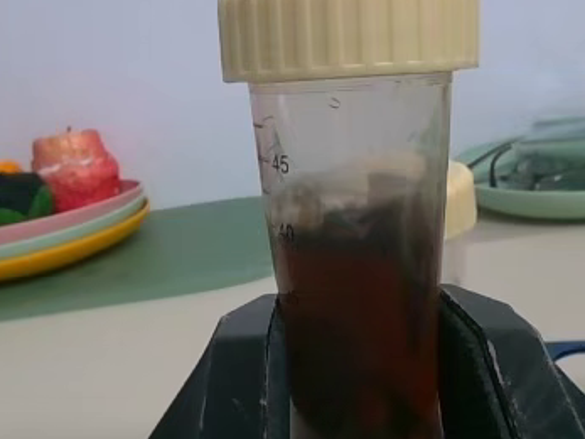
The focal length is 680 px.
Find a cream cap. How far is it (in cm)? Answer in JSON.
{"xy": [353, 21], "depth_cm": 7.4}
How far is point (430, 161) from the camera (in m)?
0.085
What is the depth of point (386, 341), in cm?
8.7
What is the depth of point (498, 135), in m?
0.618
